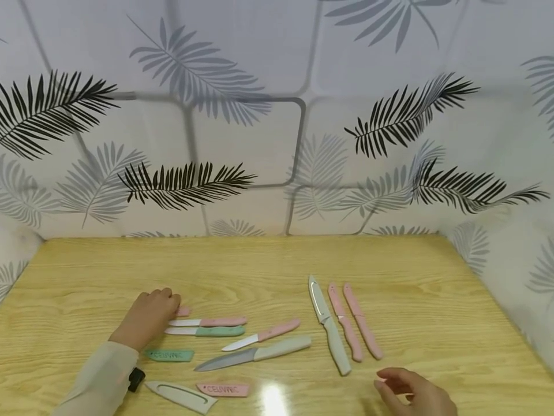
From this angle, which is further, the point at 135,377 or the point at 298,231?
the point at 298,231

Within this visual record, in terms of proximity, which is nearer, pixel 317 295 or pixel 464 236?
pixel 317 295

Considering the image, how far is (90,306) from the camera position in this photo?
55.9 centimetres

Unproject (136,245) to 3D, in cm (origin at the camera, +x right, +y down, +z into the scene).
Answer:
(-33.8, 9.9, 69.1)

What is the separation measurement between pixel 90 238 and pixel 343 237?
0.63 meters

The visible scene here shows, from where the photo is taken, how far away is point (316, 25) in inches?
16.16

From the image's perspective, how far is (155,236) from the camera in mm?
715

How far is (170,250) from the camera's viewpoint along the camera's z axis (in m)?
0.69

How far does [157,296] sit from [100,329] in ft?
0.46

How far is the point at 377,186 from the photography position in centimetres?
62.0

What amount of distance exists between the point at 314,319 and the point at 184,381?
255 mm

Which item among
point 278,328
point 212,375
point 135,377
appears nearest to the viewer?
point 135,377

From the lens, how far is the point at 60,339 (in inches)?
19.86

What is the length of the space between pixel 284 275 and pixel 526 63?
56.3 centimetres

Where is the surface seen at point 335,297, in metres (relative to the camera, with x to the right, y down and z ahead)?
(0.118, 0.201, 0.617)

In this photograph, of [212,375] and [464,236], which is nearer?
[212,375]

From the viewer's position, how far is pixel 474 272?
70.6 centimetres

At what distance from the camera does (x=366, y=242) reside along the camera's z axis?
768 mm

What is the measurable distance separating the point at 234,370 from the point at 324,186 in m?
0.41

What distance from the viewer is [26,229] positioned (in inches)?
24.14

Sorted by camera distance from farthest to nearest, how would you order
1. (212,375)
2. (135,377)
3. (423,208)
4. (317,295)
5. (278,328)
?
(423,208) → (317,295) → (278,328) → (212,375) → (135,377)

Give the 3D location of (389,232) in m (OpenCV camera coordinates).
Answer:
(0.282, 0.068, 0.780)

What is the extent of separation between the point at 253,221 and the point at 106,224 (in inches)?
13.11
